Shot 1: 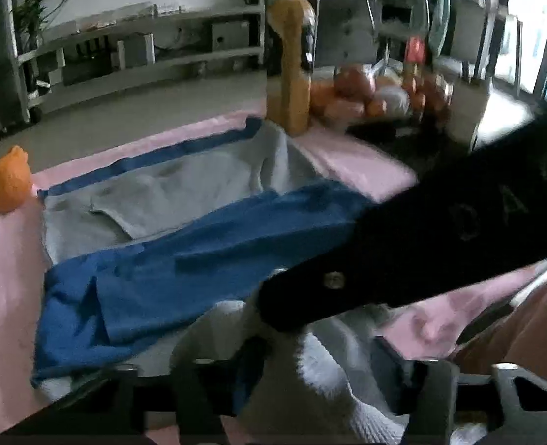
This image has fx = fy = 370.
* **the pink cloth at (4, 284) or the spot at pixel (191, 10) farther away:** spot at pixel (191, 10)
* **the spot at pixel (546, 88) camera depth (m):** 2.09
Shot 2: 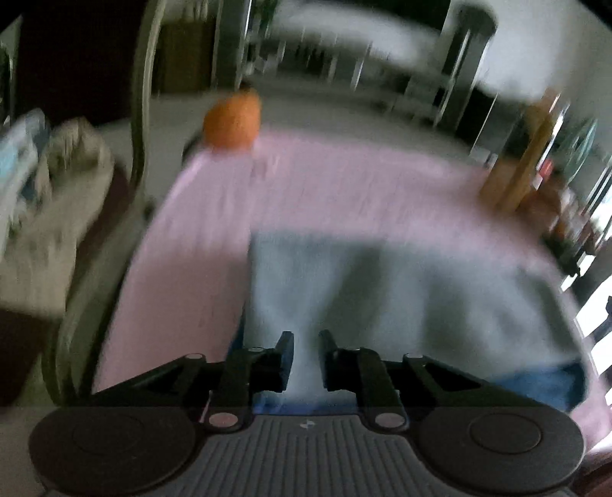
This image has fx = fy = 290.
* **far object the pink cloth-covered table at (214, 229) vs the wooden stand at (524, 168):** wooden stand
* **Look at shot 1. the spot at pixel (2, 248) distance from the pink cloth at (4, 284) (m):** 0.09
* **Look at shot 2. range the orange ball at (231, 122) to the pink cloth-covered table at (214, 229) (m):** 0.18
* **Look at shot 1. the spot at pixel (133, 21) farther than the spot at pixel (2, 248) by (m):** 1.47
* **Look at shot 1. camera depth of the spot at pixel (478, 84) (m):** 0.62
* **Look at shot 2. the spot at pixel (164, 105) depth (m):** 1.58
